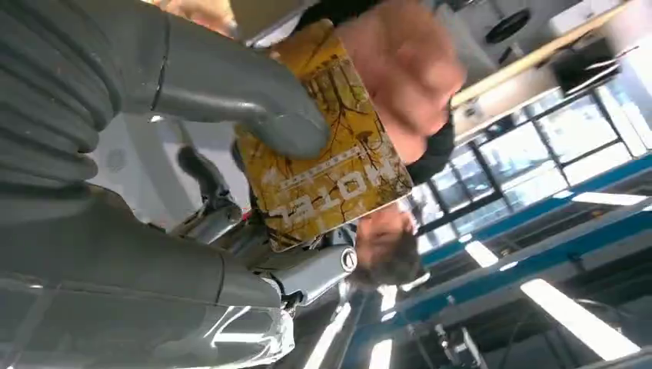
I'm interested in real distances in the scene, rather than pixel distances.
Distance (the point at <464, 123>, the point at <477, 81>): 46.4cm
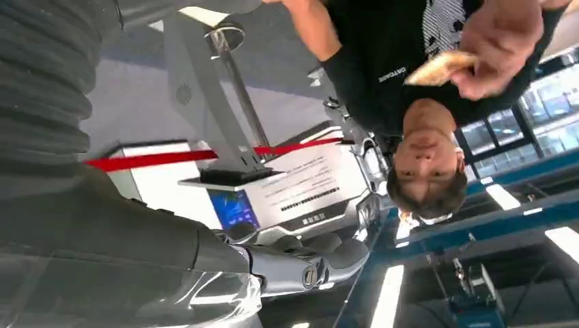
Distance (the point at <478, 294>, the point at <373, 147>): 108.5cm
